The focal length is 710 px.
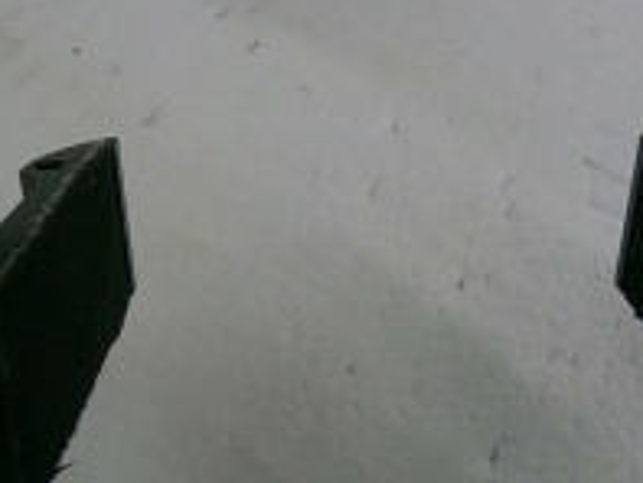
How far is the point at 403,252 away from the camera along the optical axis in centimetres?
14.3

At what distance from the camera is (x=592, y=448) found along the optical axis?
0.12 m

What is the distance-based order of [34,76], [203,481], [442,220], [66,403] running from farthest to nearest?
[34,76]
[442,220]
[203,481]
[66,403]

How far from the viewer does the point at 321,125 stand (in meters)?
0.16

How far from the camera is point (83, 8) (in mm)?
183

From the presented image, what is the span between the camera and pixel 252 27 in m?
0.18

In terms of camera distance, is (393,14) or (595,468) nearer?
(595,468)

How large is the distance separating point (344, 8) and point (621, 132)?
75mm

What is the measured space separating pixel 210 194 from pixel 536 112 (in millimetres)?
76

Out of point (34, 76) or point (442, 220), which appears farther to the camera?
point (34, 76)

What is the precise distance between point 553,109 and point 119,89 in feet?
0.33

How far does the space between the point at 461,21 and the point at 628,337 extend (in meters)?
0.09

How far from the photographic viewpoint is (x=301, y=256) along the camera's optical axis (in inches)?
5.61

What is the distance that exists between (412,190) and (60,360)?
0.285 ft

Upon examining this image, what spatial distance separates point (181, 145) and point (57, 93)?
3.5 centimetres

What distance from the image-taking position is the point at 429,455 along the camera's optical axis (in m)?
0.12

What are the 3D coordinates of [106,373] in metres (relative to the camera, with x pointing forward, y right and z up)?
(0.130, -0.039, -0.024)

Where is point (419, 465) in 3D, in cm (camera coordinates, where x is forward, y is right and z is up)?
(12.1, 1.7, -3.8)

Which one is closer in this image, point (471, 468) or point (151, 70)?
point (471, 468)

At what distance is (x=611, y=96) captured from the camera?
6.47 inches

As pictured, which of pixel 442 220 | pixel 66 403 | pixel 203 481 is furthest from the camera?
pixel 442 220

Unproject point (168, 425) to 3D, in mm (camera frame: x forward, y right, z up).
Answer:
(125, -27, -32)

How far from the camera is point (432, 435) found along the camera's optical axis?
12.3cm
